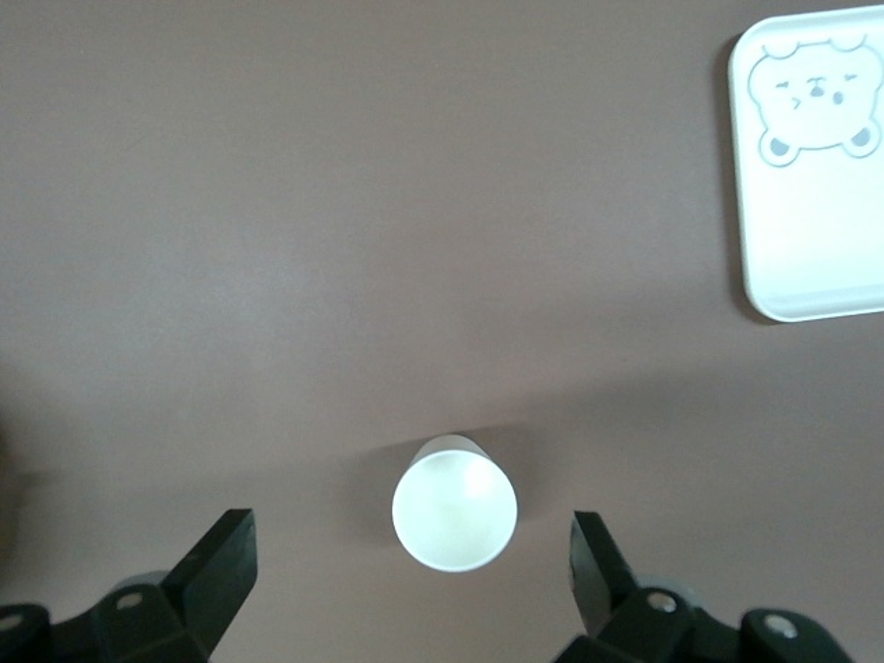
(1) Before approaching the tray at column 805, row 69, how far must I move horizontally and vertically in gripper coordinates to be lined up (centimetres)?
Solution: Right 27.8 centimetres / up 24.0 centimetres.
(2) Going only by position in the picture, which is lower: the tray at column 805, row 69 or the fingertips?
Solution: The fingertips.
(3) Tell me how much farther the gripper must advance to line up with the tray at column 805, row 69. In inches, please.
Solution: 10.0 inches.
